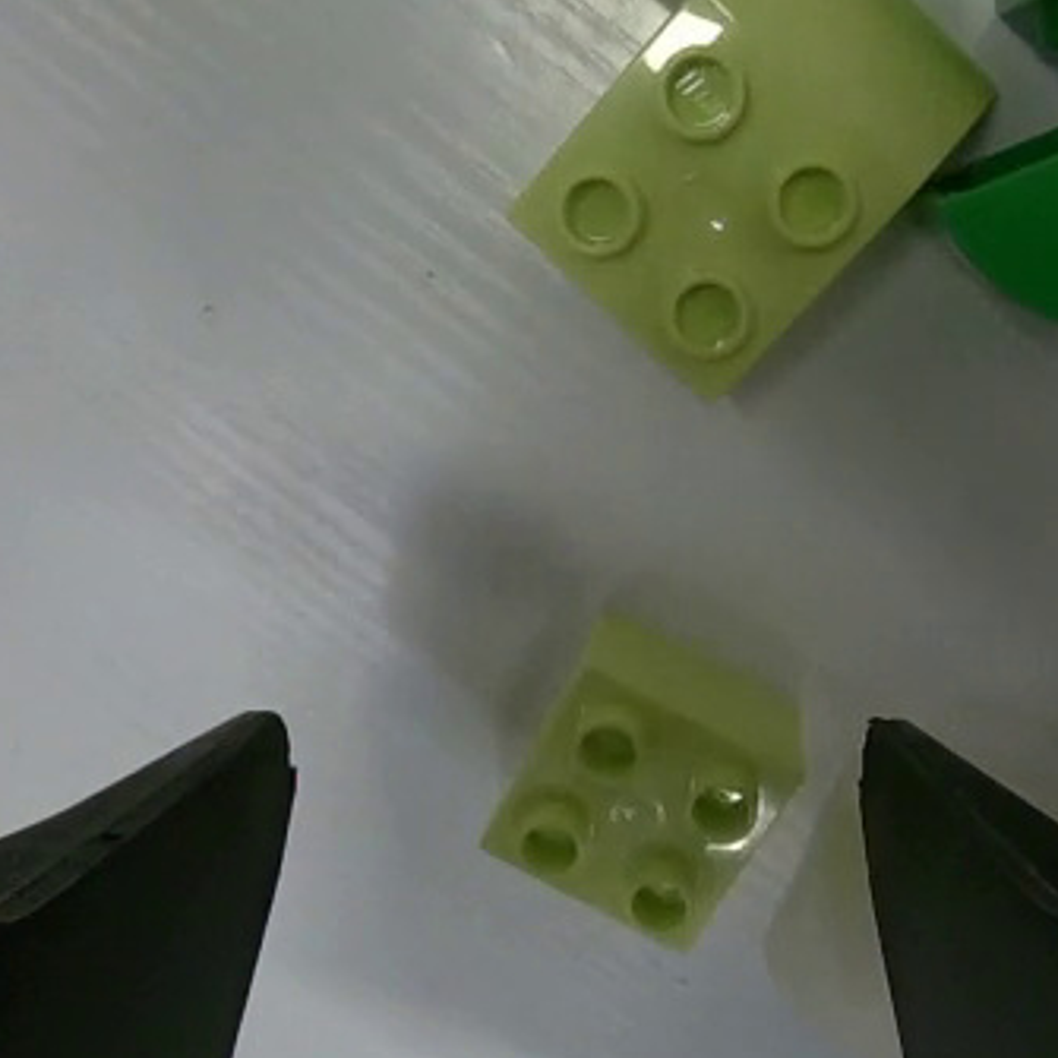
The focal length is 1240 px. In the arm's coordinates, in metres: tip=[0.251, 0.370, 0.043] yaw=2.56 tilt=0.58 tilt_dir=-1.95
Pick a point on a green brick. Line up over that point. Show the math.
Green brick: at (642, 800)
Where the gripper would land: (578, 726)
Gap right in the image ~ 0.008 m
Gap up in the image ~ -0.010 m
Image right, in the arm's axes = (cos(yaw), sin(yaw)) = (cos(2.56), sin(2.56)) = (-0.836, 0.549)
Image up, in the arm's axes = (-sin(yaw), cos(yaw)) = (-0.549, -0.836)
Move = gap right * image right + gap up * image up = 0.008 * (-0.836, 0.549) + (-0.010) * (-0.549, -0.836) = (-0.001, 0.013) m
Goal = tip + move = (0.251, 0.370) + (-0.001, 0.013) = (0.250, 0.383) m
Length of the move = sqrt((-0.001)**2 + 0.013**2) = 0.013 m
Lined up before moving (within 0.02 m)? 0.013 < 0.02, so yes
